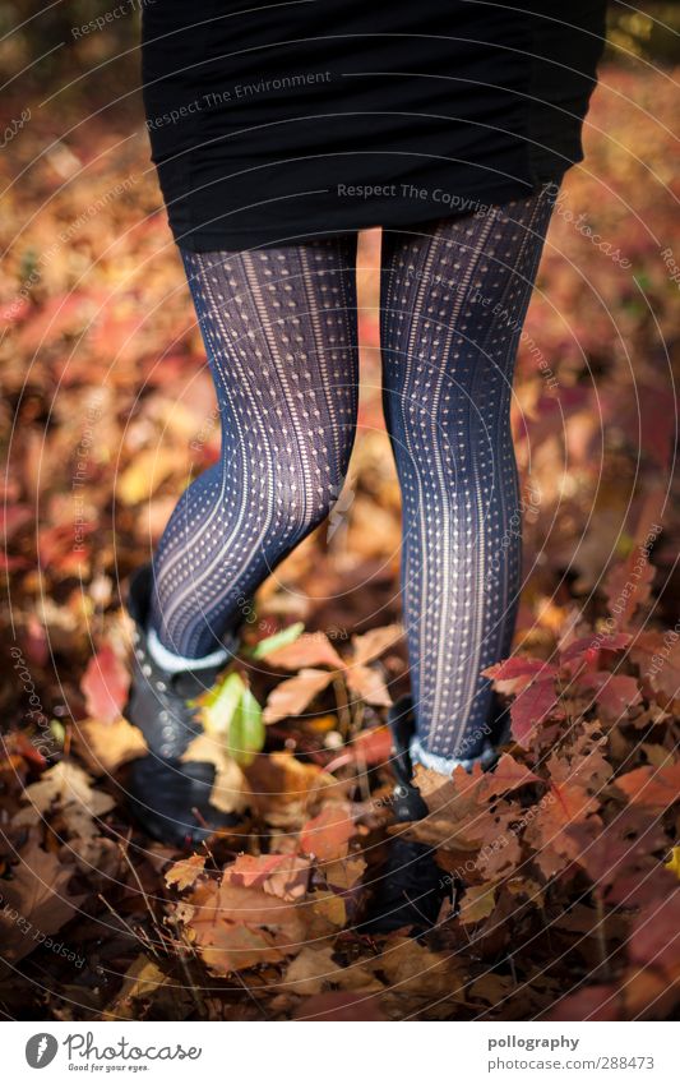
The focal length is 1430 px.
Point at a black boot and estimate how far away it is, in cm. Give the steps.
Location: (166, 741)
Endpoints: (140, 570), (186, 848)
Size in the image = √((186 − 140)² + (848 − 570)²) = 282 px
Physical size ≈ 24.9 cm
Depth = focal length × physical size ÷ size in the image = 1430 × 24.9 ÷ 282 = 126.3 cm
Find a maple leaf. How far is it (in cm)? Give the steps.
Location: (243, 926)
Endpoints: (189, 914), (304, 939)
Size in the image = √((304 − 189)² + (939 − 914)²) = 118 px
Physical size ≈ 8.8 cm
Depth = focal length × physical size ÷ size in the image = 1430 × 8.8 ÷ 118 = 106.6 cm
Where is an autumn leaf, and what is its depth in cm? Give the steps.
Location: (65, 796)
Endpoints: (23, 796), (110, 794)
Size in the image = √((110 − 23)² + (796 − 794)²) = 87 px
Physical size ≈ 7.6 cm
Depth = focal length × physical size ÷ size in the image = 1430 × 7.6 ÷ 87 = 124.9 cm
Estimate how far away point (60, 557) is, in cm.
149.2
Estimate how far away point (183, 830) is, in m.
1.236
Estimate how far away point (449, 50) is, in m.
0.976
